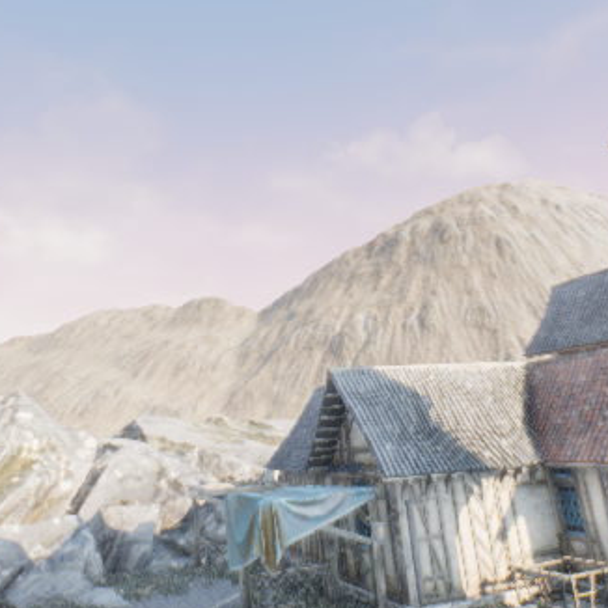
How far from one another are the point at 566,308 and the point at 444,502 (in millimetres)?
12273

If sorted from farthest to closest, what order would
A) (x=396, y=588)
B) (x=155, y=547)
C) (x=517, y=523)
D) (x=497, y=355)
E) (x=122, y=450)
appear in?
(x=497, y=355)
(x=122, y=450)
(x=155, y=547)
(x=517, y=523)
(x=396, y=588)

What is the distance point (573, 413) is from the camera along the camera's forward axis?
19.0m

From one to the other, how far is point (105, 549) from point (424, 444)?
15343 millimetres

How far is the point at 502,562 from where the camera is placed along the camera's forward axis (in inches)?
708

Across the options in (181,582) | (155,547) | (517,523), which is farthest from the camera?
(155,547)

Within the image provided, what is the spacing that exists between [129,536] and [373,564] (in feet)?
44.2

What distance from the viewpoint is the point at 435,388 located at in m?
20.1

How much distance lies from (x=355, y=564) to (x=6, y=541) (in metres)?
13.1

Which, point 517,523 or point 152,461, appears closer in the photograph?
point 517,523

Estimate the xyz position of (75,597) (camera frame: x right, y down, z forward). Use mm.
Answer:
(-7386, 9122, 20601)

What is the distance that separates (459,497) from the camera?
58.6 ft

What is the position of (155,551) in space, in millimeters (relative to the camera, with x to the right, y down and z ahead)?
(-6169, 9777, 26193)

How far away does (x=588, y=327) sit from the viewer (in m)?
24.2

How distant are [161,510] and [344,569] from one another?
11049 mm

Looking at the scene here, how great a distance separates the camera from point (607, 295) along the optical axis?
24528 mm

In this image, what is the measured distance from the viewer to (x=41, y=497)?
26383 millimetres

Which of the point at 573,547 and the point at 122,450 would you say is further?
the point at 122,450

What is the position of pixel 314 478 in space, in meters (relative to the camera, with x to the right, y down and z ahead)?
(0.27, 5.99, 22.84)

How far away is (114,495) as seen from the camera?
2829 cm

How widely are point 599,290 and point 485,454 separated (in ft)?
35.2

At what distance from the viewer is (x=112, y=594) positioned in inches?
824

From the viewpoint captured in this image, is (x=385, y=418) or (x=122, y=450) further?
(x=122, y=450)
